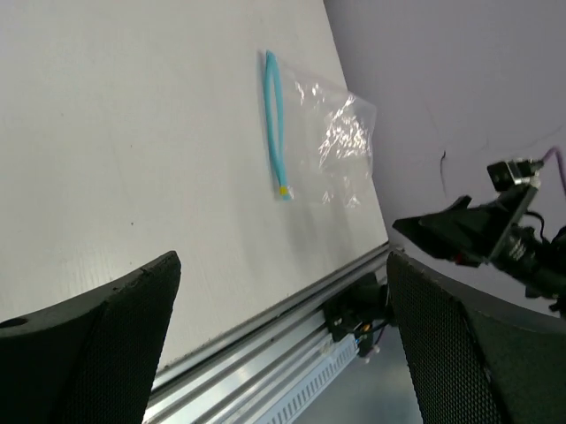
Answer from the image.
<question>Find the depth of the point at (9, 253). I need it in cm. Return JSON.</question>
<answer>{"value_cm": 27}</answer>
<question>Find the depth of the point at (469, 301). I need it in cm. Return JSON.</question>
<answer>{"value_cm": 9}</answer>
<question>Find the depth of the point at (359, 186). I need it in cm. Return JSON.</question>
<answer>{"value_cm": 78}</answer>
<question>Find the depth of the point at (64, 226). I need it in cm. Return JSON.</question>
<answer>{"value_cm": 30}</answer>
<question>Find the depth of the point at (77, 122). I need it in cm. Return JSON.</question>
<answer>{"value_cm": 33}</answer>
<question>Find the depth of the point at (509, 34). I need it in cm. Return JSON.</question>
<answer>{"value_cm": 69}</answer>
